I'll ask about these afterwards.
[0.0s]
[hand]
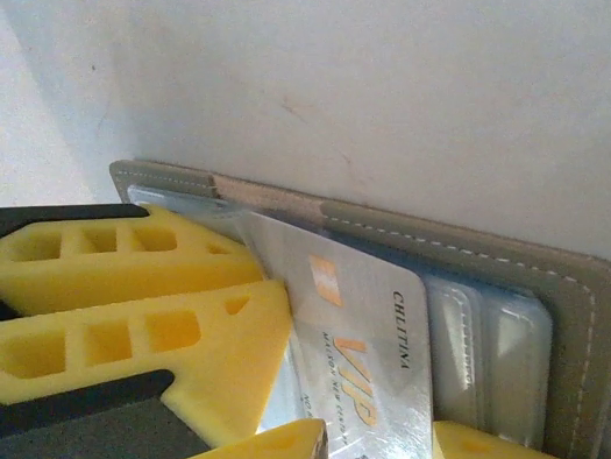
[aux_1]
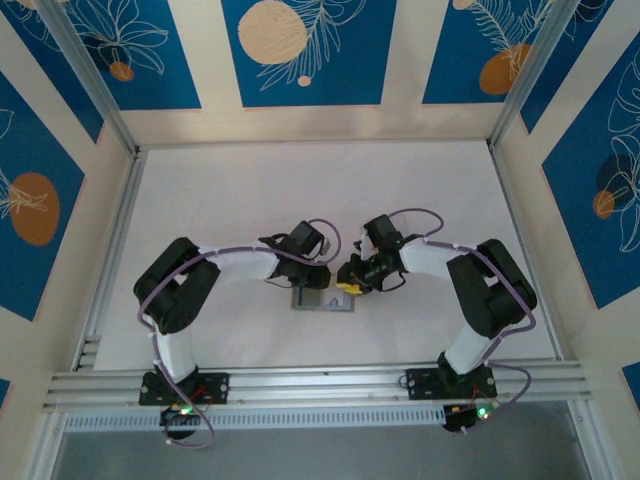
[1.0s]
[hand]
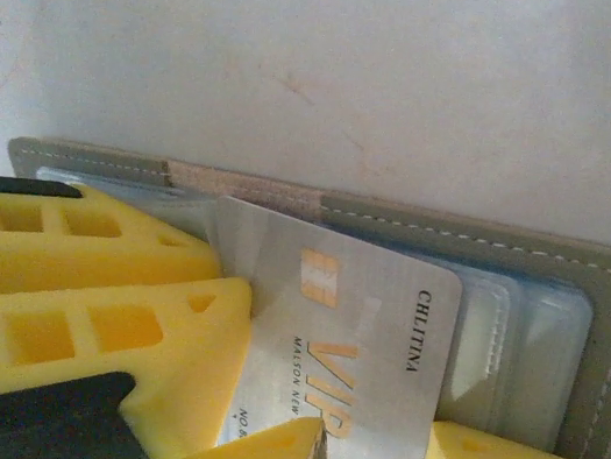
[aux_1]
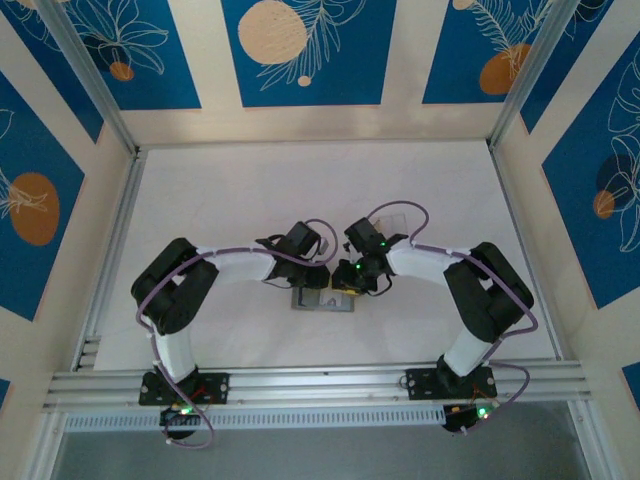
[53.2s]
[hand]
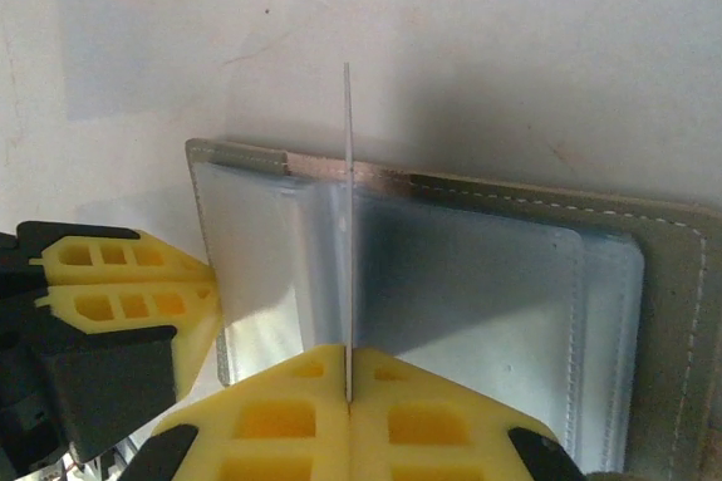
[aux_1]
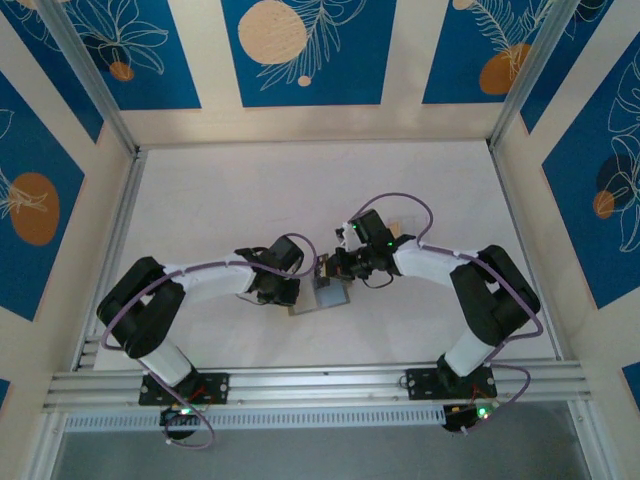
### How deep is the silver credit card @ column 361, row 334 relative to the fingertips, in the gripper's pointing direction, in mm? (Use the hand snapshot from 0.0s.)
17mm

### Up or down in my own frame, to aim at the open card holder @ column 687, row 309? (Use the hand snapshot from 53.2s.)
up

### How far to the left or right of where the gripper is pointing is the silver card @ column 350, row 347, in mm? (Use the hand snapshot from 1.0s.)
left: 5mm

